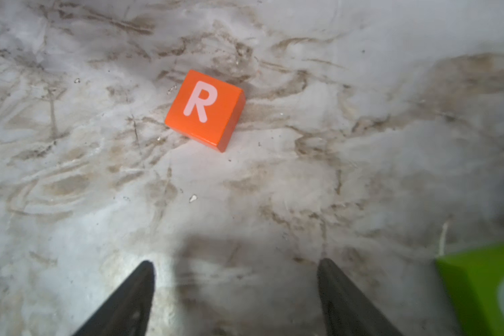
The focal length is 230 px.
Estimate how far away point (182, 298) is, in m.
0.106
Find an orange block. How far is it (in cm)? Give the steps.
Pixel: (204, 113)
Endpoints: (193, 139), (219, 80)
Span in the image = √((219 − 193)² + (139 − 80)²) = 64 px
Physical span ≈ 3.0 cm
Depth = focal length × physical span / span in the image = 230 × 3.0 / 64 = 10.8 cm
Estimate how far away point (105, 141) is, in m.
0.130
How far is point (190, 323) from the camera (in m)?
0.103
